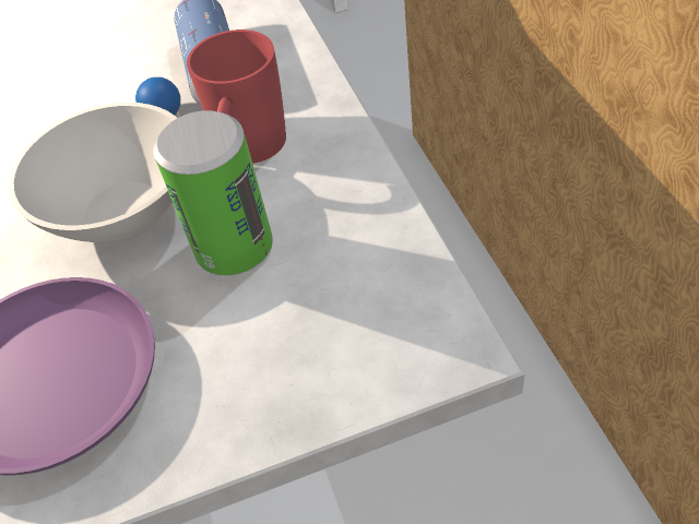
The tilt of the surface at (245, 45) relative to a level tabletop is 88 deg.
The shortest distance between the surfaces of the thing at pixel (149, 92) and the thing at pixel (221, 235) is 14.5 cm.
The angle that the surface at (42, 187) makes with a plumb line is 33 deg.
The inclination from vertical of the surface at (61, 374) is 90 deg.
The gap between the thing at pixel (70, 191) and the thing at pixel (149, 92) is 4.7 cm.
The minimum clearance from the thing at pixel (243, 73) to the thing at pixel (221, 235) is 2.9 cm.
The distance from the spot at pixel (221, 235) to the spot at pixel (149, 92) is 22.1 cm.
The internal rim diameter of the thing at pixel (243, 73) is 7.0 cm.
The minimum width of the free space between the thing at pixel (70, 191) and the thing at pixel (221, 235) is 0.5 cm.
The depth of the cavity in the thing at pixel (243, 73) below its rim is 9.0 cm.
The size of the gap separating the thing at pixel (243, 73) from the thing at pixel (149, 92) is 4.8 cm.
